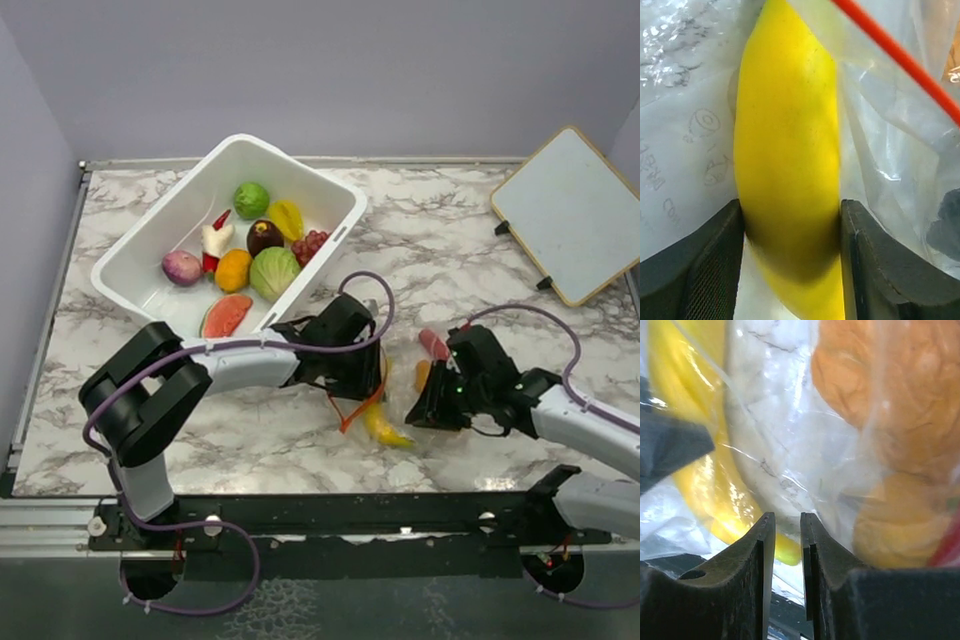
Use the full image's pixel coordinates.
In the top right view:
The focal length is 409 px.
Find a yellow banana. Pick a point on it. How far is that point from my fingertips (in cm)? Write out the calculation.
Where the fingertips would meet: pixel (792, 208), depth ~ 14.9 cm
Yellow banana: pixel (786, 143), depth ~ 12.3 cm
Ahead = object depth - fingertip depth = 12.3 - 14.9 = -2.6 cm
Right of the fingertips ~ -0.1 cm
Down from the fingertips ~ -2.3 cm
Distance = sqrt(ahead**2 + right**2 + down**2) = sqrt((-2.6)**2 + (-0.1)**2 + (-2.3)**2) = 3.5 cm
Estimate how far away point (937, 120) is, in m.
0.183
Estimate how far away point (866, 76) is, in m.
0.155
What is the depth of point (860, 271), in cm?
8.6
